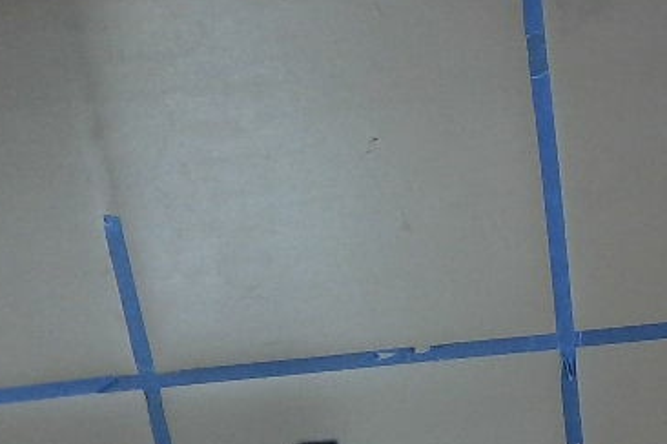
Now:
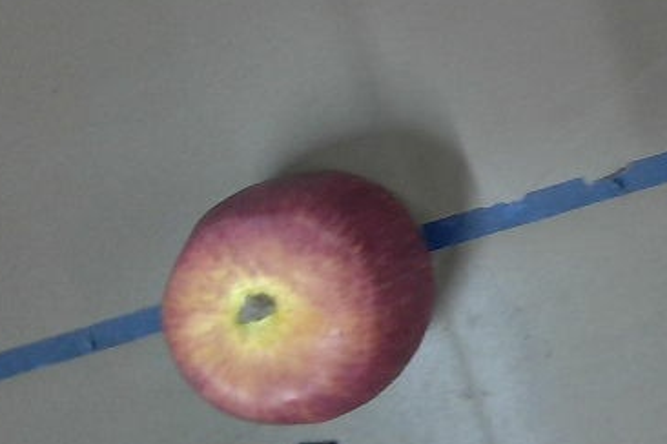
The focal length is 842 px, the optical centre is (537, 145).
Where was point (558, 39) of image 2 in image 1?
out of view
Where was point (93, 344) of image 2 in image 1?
out of view
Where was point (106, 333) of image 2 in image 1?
out of view
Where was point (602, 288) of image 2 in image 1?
[161, 20]
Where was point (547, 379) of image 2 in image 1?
[120, 74]
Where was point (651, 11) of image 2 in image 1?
out of view
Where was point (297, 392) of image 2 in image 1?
out of view
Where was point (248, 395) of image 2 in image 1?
out of view
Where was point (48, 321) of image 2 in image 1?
out of view
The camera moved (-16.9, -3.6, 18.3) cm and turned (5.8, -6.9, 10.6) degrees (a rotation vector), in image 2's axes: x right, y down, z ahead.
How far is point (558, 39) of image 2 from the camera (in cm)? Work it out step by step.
Same point in image 1: out of view, so can't triangulate
Depth by eye: about 27.2 cm
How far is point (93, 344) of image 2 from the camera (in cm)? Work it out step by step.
Same point in image 1: out of view, so can't triangulate
Depth by eye: about 30.2 cm
